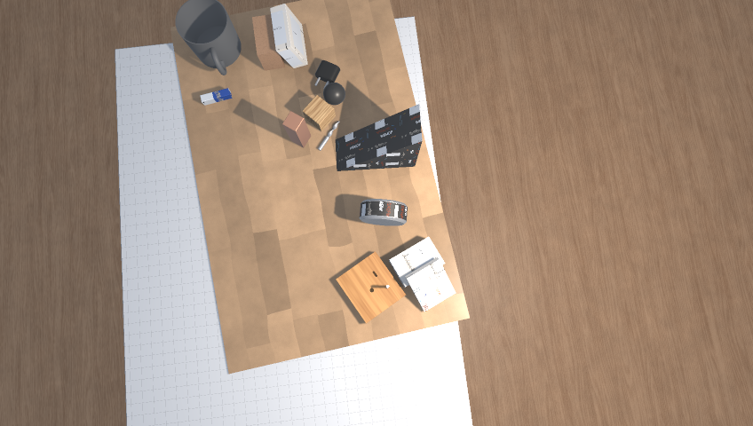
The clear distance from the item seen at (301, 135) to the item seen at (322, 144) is 25 millimeters.
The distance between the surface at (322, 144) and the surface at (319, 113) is 61 millimeters.
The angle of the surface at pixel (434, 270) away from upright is 58°.
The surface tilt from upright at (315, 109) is 90°.
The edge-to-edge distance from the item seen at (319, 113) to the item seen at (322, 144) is 10 millimeters.
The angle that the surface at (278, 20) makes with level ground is 15°.
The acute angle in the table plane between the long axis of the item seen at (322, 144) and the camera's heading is 33°.
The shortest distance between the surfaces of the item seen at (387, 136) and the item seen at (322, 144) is 11 millimeters.
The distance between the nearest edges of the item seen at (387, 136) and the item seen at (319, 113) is 30 millimeters.
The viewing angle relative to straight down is 10°.
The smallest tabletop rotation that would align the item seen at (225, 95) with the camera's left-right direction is 16°.
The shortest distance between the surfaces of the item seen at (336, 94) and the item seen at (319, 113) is 6 millimeters.
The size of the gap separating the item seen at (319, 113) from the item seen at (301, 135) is 19 millimeters.
